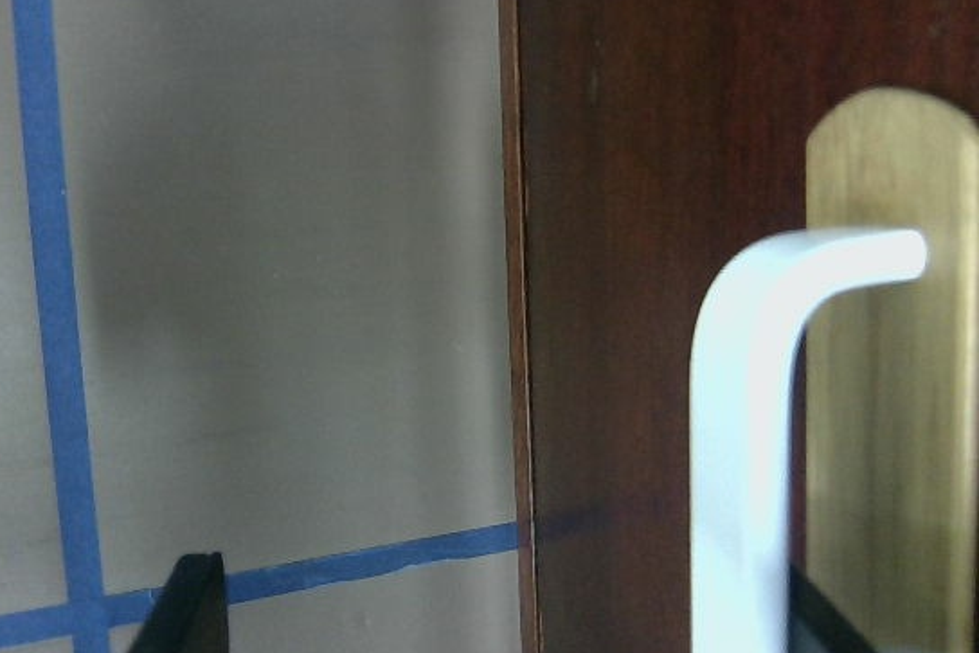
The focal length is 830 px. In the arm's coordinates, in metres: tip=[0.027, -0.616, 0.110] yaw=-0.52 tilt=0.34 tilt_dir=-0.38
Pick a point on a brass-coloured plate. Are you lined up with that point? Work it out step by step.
Brass-coloured plate: pixel (888, 375)
Going straight down, the gripper lands at: (331, 428)
Error right in the image ≈ 0.054 m
Error up in the image ≈ 0.041 m
Image right, in the arm's axes = (cos(yaw), sin(yaw)) = (cos(-0.52), sin(-0.52)) = (0.868, -0.497)
Image up, in the arm's axes = (-sin(yaw), cos(yaw)) = (0.497, 0.868)
Move = error right × image right + error up × image up = 0.054 × (0.868, -0.497) + 0.041 × (0.497, 0.868) = (0.067, 0.009) m
Goal = tip + move = (0.027, -0.616) + (0.067, 0.009) = (0.094, -0.607) m
Distance to move = √(0.067² + 0.009²) = 0.068 m
Lined up (within 0.02 m)? 0.068 ≥ 0.02, so no
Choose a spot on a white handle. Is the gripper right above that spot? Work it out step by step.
White handle: pixel (744, 445)
Going straight down, the gripper lands at: (331, 428)
Error right in the image ≈ 0.026 m
Error up in the image ≈ 0.032 m (measured in the arm's xy plane; from this camera angle, the point appears below the landing spot)
Image right, in the arm's axes = (cos(yaw), sin(yaw)) = (cos(-0.52), sin(-0.52)) = (0.868, -0.497)
Image up, in the arm's axes = (-sin(yaw), cos(yaw)) = (0.497, 0.868)
Move = error right × image right + error up × image up = 0.026 × (0.868, -0.497) + 0.032 × (0.497, 0.868) = (0.038, 0.015) m
Goal = tip + move = (0.027, -0.616) + (0.038, 0.015) = (0.065, -0.601) m
Distance to move = √(0.038² + 0.015²) = 0.041 m
Lined up (within 0.02 m)? 0.041 ≥ 0.02, so no
